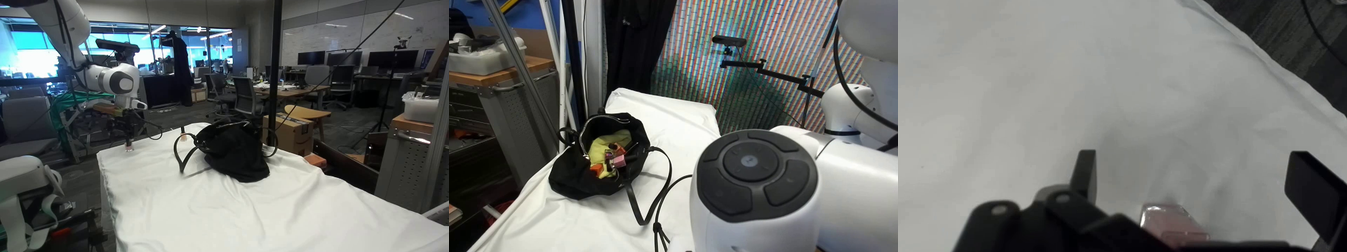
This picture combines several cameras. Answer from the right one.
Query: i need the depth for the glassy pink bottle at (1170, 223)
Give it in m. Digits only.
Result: 0.198
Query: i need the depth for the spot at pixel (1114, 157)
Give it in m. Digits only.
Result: 0.215
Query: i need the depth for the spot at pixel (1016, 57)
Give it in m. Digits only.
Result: 0.200
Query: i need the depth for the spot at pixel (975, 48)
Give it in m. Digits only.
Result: 0.196
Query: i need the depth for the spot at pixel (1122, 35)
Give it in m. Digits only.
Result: 0.208
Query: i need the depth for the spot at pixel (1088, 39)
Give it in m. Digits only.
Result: 0.205
